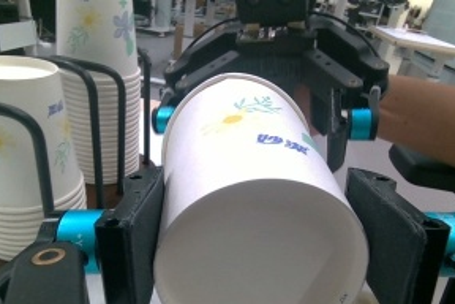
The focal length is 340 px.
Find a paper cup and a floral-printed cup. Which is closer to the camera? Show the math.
Paper cup: pixel (263, 257), depth ≈ 8.3 cm
Floral-printed cup: pixel (95, 21), depth ≈ 25.7 cm
Compare the depths: 8.3 < 25.7
Closer to the camera: paper cup
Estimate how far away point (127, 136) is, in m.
0.316
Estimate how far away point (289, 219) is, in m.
0.080
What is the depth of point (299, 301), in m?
0.088
